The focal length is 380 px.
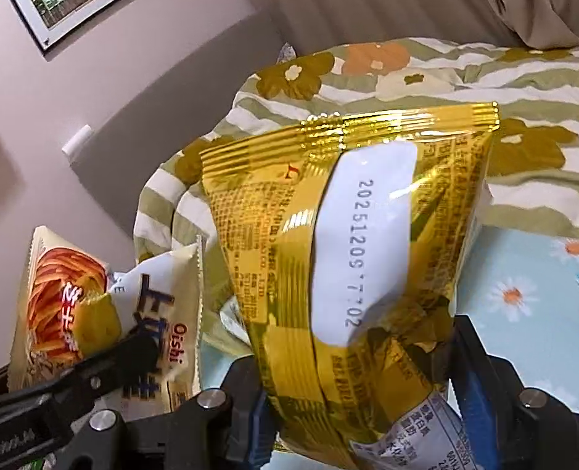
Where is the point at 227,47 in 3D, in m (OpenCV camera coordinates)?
(-0.285, -0.762, 1.421)

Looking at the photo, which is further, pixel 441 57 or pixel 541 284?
pixel 441 57

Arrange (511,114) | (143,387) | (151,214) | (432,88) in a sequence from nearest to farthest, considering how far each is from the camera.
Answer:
(143,387) < (511,114) < (432,88) < (151,214)

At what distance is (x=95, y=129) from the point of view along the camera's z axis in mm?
1212

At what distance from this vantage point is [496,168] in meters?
0.648

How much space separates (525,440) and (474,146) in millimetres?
60

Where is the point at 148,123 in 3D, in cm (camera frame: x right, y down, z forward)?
(-53.2, -39.7, 128.3)

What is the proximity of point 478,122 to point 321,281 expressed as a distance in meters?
0.044

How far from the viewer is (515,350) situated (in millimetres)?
280

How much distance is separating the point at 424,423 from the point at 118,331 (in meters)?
0.142

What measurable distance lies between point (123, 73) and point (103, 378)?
138.9 cm

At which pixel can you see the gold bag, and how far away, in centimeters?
(356,241), 6.8 centimeters

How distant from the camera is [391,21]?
50.22 inches

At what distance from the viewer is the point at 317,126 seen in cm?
8.4

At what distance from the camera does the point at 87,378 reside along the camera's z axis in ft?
0.466

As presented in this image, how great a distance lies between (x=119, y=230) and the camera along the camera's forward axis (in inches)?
52.86

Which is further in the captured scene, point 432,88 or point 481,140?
point 432,88

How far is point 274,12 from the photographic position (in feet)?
4.820
